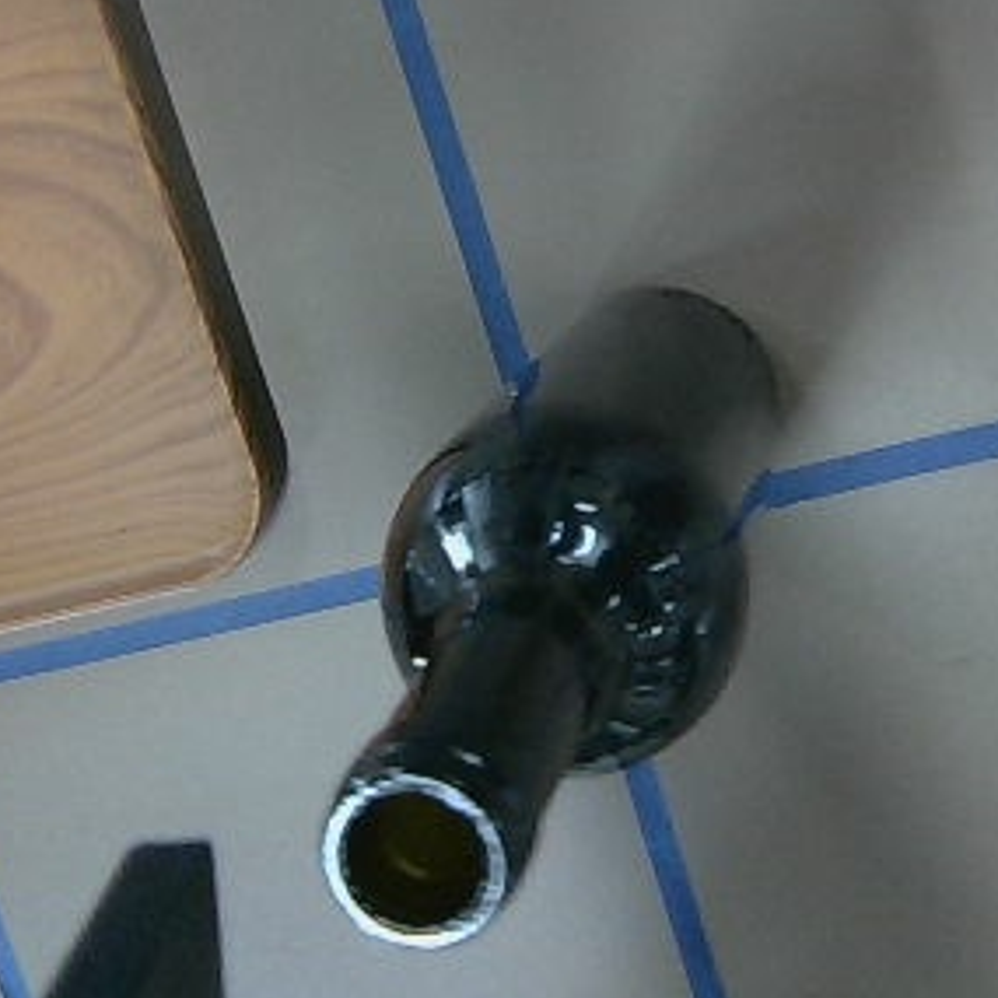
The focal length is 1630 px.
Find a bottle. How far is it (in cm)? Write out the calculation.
Location: (562, 576)
Edges: (382, 582), (731, 659)
Apparent size = √((731 - 382)² + (659 - 582)²) = 357 px
Physical size ≈ 7.0 cm
Depth = focal length · physical size / apparent size = 1630 · 7.0 / 357 = 32.0 cm
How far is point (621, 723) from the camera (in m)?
0.30
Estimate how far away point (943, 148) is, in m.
0.43
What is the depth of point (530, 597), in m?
0.29
